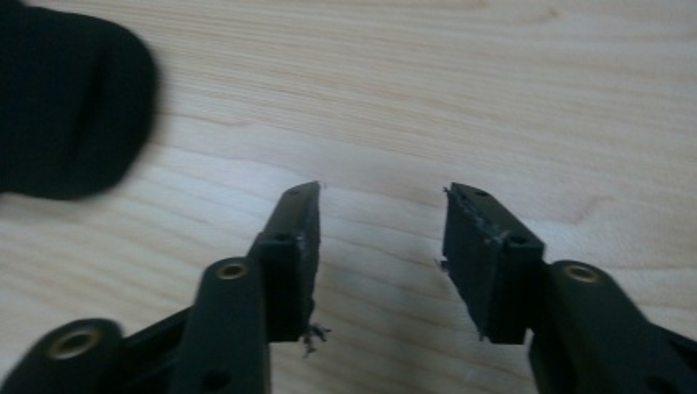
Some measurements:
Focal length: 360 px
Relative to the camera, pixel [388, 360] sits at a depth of 10.4 centimetres.
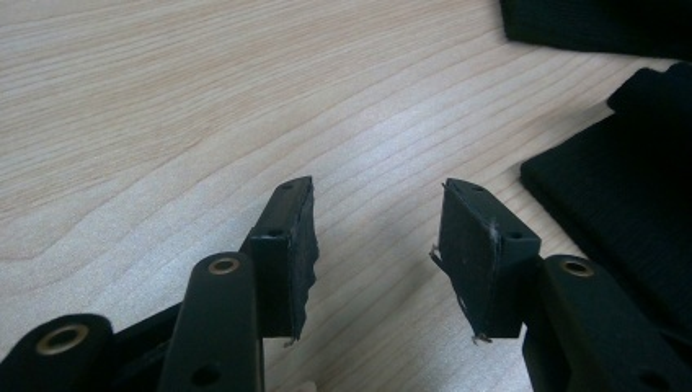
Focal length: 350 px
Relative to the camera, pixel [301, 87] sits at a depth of 13.8 centimetres.
